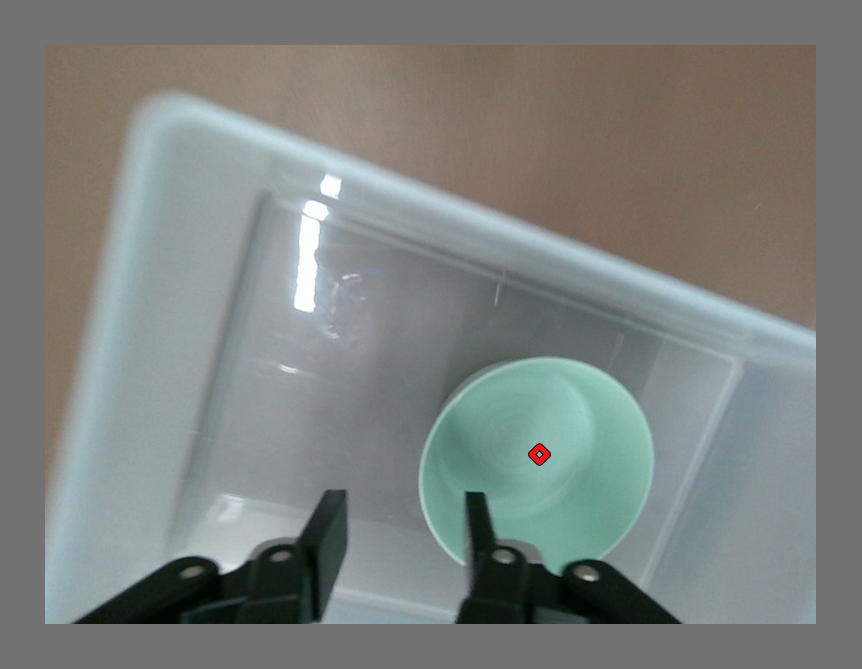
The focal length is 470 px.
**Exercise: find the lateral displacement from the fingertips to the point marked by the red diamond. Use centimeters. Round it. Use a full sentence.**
The left/right gap between the gripper fingers and the point marked by the red diamond measures 7 centimetres right.

